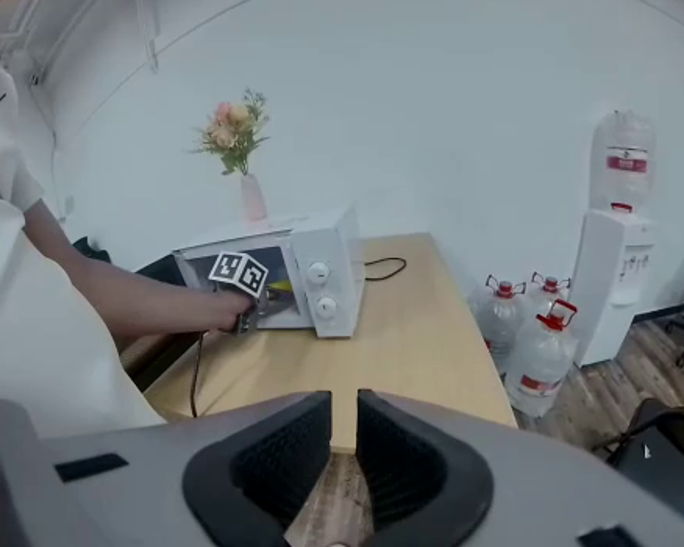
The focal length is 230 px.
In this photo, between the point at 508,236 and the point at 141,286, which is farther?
the point at 508,236

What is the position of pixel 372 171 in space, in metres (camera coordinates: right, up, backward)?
(0.137, 0.463, -1.013)

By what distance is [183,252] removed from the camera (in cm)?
51.1

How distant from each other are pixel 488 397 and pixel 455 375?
2.64 inches

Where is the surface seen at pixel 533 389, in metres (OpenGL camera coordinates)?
(0.816, -0.500, -0.784)

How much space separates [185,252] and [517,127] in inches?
52.53

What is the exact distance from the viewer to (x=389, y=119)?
909mm

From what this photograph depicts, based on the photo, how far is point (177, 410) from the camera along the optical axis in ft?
1.226

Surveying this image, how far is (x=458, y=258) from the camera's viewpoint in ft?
3.566

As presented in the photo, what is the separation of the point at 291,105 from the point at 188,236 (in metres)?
0.997

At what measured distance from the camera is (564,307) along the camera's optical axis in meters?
0.750

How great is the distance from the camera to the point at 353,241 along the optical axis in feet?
1.871

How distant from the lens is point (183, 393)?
41.4cm

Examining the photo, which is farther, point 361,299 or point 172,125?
point 172,125

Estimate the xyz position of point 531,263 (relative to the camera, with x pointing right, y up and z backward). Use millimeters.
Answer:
(970, 52, -1016)

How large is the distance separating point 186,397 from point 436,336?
0.533 meters

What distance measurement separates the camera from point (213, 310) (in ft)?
1.298

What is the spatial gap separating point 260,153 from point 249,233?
2.653 ft

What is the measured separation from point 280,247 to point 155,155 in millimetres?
1420

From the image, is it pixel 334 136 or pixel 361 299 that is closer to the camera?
pixel 361 299

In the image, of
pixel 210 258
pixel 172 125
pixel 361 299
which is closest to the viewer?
pixel 210 258

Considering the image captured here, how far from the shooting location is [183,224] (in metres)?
1.310

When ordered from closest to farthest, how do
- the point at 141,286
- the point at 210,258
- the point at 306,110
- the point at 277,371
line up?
the point at 141,286
the point at 277,371
the point at 210,258
the point at 306,110
